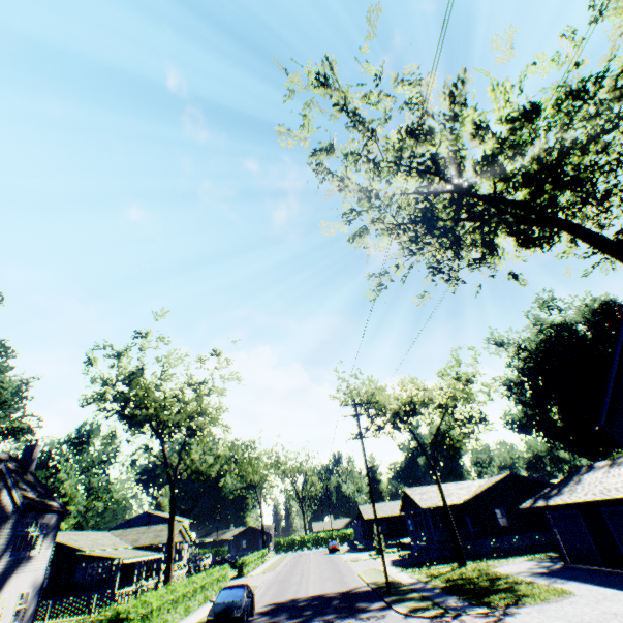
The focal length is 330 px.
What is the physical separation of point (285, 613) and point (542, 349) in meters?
44.6

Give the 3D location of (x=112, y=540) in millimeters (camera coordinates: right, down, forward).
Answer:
(-24414, 28055, 41087)

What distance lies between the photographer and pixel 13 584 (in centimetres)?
2071

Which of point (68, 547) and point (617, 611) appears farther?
point (68, 547)

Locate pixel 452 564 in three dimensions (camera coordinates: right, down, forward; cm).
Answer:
(1210, 2168, 2871)

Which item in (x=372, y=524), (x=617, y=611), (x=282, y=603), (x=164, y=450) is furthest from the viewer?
(x=372, y=524)

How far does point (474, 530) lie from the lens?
3567 cm

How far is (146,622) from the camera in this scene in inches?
646

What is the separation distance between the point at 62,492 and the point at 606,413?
266 ft

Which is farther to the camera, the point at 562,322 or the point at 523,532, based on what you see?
the point at 562,322

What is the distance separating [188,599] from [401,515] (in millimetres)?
48421

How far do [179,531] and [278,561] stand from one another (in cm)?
1831

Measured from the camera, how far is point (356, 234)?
1659 centimetres

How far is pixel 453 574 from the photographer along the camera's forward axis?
23775 mm

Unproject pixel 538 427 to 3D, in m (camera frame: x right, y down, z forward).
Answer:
(30.30, 15.31, 44.17)

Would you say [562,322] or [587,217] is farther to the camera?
[562,322]

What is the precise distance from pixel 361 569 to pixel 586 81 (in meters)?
39.6

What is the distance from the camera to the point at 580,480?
23.4 m

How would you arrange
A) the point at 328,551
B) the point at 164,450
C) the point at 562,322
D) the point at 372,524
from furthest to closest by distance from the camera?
the point at 328,551
the point at 372,524
the point at 562,322
the point at 164,450

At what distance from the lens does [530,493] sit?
119 feet

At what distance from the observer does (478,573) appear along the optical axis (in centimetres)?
2299

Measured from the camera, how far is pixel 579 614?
12855 millimetres

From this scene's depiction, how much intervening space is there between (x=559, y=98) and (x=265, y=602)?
3138cm
